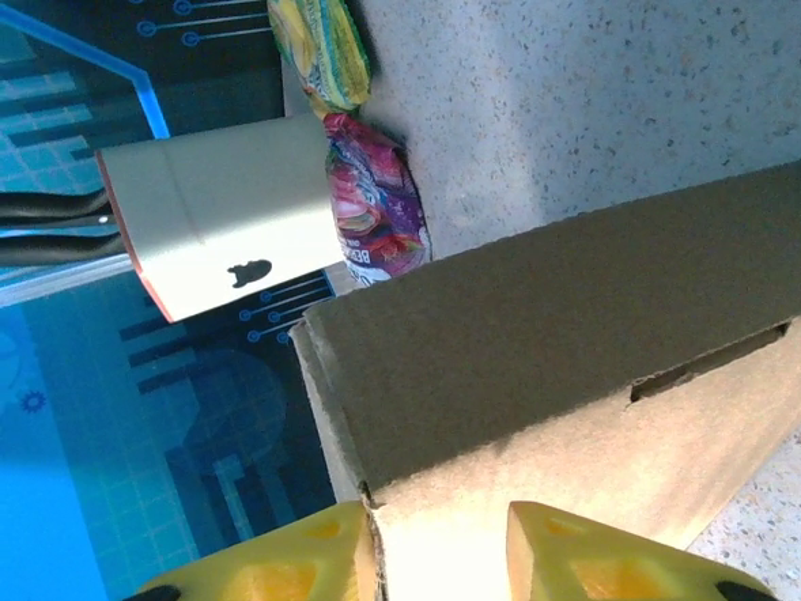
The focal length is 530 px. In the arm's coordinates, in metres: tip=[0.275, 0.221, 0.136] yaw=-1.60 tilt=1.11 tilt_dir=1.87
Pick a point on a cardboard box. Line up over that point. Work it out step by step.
Cardboard box: at (605, 366)
Spot straight below the gripper: (495, 504)
Offset right in the image: about -0.005 m, after correcting for the viewing angle (in raw pixels, the point is right of the landing spot)
Offset up in the image: about 0.020 m
Image right, in the arm's axes = (cos(yaw), sin(yaw)) = (cos(-1.60), sin(-1.60)) = (-0.029, -1.000)
Image up, in the arm's axes = (-sin(yaw), cos(yaw)) = (1.000, -0.029)
Move = offset right * image right + offset up * image up = -0.005 * (-0.029, -1.000) + 0.020 * (1.000, -0.029) = (0.020, 0.004) m
Target = tip + move = (0.275, 0.221) + (0.020, 0.004) = (0.295, 0.225) m
Length of the move = sqrt(0.020^2 + 0.004^2) = 0.02040 m
Lined up to begin with (within 0.02 m)? 0.02040 >= 0.02, so no
